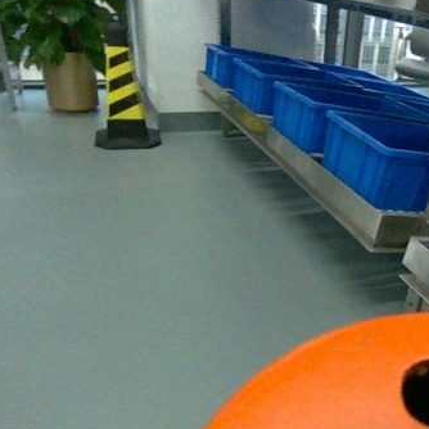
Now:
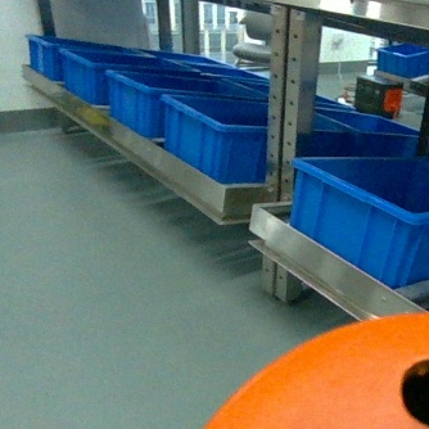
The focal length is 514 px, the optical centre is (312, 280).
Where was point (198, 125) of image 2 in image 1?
[361, 145]
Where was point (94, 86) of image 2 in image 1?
[260, 96]
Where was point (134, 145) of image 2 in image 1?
[290, 157]
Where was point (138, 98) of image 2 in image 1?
[302, 111]
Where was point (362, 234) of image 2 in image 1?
out of view
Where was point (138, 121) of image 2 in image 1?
[298, 134]
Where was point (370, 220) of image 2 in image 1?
out of view
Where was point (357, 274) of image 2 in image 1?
out of view
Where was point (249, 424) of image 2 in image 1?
on the gripper
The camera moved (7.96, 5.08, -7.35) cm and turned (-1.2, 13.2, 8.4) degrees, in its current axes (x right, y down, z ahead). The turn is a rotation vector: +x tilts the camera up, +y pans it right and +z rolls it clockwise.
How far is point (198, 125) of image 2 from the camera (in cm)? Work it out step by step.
Same point in image 1: (361, 145)
Lens distortion: small
Corrected for the turn = (361, 145) rotated by (1.2, -13.2, -8.4) degrees = (221, 135)
Shift in x = 221 - 198 = 23 px
Pixels from centre = 221 - 312 = -91 px
Depth = (focal length * move right - pixels from centre * move ahead) / shift = (514 * 7.96 - (-91) * (-7.35)) / 23 = (4091.44 - 668.85) / 23 = 3422.59 / 23 = 148.8 cm
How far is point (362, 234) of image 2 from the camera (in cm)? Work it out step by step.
Same point in image 1: out of view, so can't triangulate
Depth by eye ~ 105.2 cm
